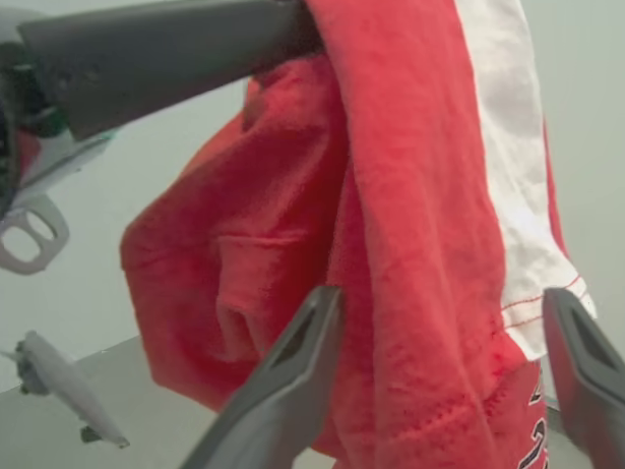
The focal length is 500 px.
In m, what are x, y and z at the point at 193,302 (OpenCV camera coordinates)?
(-0.033, 0.020, 0.148)

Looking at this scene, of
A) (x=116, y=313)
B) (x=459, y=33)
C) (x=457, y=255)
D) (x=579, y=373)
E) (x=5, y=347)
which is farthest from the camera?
(x=116, y=313)

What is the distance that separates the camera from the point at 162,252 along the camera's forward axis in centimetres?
14.4

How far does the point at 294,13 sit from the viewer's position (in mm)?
125

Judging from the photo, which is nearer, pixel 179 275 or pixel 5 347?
pixel 179 275

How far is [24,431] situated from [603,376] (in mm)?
960

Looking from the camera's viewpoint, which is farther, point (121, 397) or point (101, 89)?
point (121, 397)

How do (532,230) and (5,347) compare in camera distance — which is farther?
(5,347)

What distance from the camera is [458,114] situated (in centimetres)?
11.8

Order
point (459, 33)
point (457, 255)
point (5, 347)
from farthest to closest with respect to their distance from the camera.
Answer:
1. point (5, 347)
2. point (459, 33)
3. point (457, 255)

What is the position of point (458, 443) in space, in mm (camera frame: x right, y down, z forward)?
(28, 41, 91)

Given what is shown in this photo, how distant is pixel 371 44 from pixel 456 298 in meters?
0.058

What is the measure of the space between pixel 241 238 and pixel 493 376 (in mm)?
71

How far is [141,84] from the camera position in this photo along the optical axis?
0.393ft

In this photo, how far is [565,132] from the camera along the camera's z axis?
72.0 cm

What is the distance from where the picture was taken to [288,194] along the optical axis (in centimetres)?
12.4

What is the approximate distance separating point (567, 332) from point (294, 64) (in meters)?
0.088

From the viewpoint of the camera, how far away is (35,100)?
11.1 cm

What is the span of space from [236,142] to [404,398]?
7.3 centimetres

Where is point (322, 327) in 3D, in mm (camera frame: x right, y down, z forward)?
(2, 18, 96)

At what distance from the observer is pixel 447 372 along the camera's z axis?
3.57 inches

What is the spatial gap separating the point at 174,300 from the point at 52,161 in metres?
0.049

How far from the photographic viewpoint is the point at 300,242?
12.5 cm
